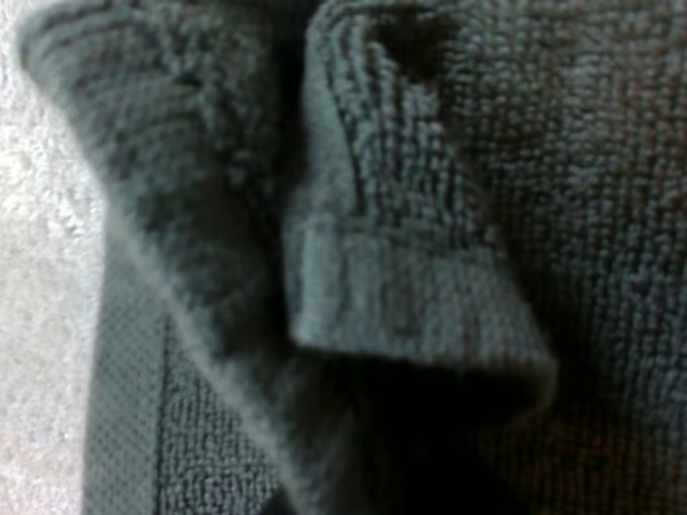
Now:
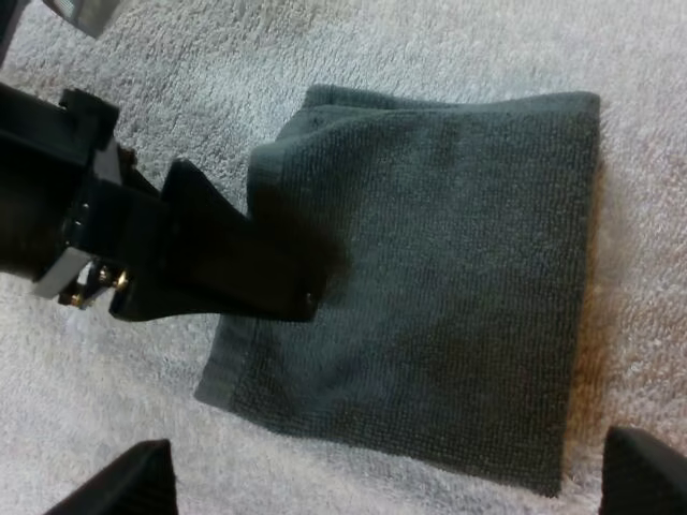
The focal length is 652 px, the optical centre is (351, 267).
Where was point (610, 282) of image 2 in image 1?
out of view
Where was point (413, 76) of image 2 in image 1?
out of view
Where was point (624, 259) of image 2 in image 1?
out of view
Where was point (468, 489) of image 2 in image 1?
out of view
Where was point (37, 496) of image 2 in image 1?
out of view
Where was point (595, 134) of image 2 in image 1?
out of view
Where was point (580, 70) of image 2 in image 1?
out of view
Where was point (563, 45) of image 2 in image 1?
out of view
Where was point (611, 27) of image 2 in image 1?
out of view
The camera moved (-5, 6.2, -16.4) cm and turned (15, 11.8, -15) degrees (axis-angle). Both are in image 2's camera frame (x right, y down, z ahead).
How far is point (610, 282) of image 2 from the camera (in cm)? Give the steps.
Match in image 1: out of view, so can't triangulate
Estimated depth ~ 27.1 cm
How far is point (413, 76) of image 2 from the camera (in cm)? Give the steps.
Match in image 1: out of view, so can't triangulate
Estimated depth ~ 30.5 cm
